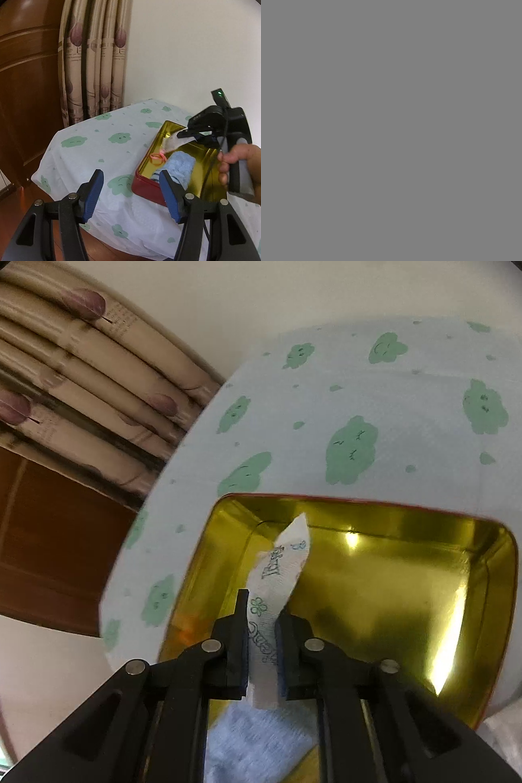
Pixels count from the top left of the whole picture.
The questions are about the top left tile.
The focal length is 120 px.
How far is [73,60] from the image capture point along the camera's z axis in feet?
1.626

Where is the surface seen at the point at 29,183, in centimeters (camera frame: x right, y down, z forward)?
(-76.6, 38.4, 63.2)

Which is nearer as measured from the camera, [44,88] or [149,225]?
[149,225]

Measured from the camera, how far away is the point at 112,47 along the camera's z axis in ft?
2.055

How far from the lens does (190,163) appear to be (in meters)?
0.235

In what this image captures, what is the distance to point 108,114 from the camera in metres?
0.447

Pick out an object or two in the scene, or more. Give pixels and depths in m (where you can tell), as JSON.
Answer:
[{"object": "folded blue towel", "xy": [179, 164], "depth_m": 0.232}, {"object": "wooden door", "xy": [18, 96]}, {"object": "pink ribbon", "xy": [158, 157], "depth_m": 0.285}, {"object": "tin", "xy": [147, 187], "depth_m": 0.179}, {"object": "cloud-print sheet", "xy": [93, 152], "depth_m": 0.275}]

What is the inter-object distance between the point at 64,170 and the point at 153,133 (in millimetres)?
282

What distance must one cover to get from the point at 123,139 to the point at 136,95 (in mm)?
543

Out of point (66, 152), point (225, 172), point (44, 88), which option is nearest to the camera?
point (225, 172)

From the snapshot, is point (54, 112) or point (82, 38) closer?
point (82, 38)

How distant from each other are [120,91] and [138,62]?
241mm

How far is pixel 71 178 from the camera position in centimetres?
23.8

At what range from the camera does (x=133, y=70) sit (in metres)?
0.739

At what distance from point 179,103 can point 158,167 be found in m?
0.492

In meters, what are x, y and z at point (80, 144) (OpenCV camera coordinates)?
(-0.127, 0.035, 0.293)

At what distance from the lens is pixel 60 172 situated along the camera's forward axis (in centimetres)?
25.9

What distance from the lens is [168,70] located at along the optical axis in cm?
60.2
